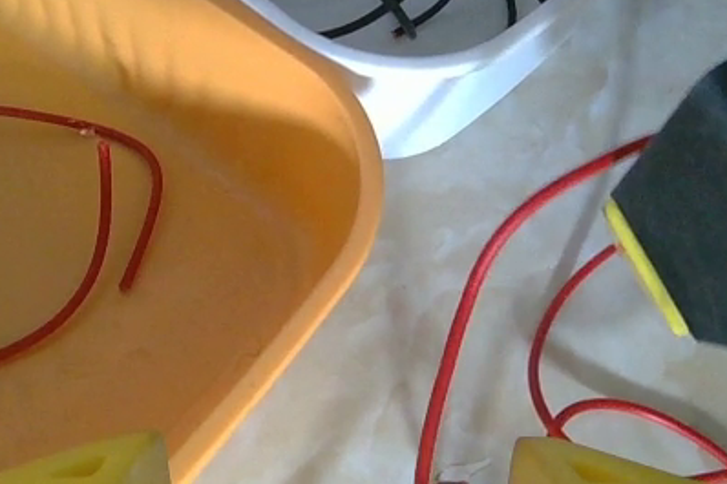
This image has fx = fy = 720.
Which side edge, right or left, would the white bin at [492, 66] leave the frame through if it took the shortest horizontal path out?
Right

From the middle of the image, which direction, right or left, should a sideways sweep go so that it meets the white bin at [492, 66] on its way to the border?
Right

